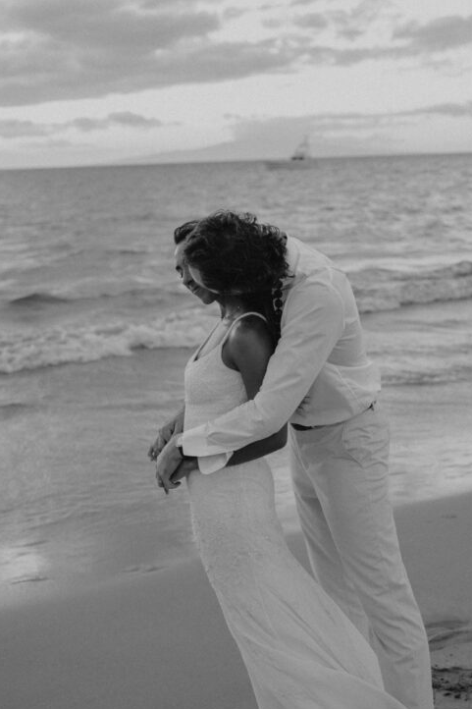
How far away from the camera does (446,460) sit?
750 centimetres

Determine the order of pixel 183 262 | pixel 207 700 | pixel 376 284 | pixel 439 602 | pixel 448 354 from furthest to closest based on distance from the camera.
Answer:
1. pixel 376 284
2. pixel 448 354
3. pixel 439 602
4. pixel 207 700
5. pixel 183 262

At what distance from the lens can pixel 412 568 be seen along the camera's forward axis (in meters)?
5.21

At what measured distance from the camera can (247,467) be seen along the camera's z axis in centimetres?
308

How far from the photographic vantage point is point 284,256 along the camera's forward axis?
2.90m

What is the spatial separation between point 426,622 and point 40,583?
223 centimetres

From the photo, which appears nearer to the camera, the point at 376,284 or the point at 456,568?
the point at 456,568

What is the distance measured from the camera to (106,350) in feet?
45.5

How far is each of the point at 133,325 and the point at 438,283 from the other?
724cm

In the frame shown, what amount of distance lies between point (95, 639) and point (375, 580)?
2.05 meters

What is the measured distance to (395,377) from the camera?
11.0m

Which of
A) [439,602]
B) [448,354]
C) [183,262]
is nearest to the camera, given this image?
[183,262]

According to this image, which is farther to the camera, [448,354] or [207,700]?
[448,354]

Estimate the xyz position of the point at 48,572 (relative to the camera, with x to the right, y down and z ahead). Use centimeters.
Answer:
(-110, 128, 560)

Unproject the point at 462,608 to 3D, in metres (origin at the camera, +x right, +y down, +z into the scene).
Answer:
(1.10, 1.23, 4.58)

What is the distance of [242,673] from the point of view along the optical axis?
4.15 meters

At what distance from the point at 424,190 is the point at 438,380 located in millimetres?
56358

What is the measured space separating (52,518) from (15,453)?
6.93 feet

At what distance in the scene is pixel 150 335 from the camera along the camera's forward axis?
14.9m

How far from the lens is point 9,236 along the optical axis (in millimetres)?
37955

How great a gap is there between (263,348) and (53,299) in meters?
18.8

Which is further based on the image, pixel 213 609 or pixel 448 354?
pixel 448 354

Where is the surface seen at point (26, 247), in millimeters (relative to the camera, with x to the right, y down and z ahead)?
(-7232, -3689, 33066)
